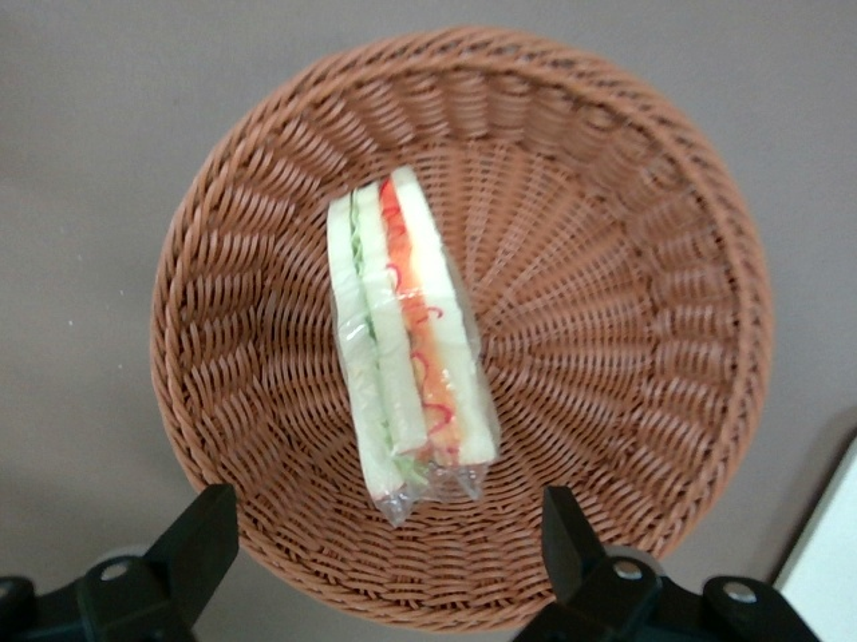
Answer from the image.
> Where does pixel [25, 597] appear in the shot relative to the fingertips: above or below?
Below
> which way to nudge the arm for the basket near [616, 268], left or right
Right
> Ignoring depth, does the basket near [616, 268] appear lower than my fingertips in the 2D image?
No
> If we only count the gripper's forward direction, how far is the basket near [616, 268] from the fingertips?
12.5 cm
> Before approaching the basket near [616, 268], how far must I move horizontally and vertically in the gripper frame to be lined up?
Right: 11.1 cm, up: 6.4 cm
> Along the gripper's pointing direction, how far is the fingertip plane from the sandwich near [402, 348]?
3.1 cm
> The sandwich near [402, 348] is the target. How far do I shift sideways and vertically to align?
Right: 0.2 cm, up: 4.0 cm
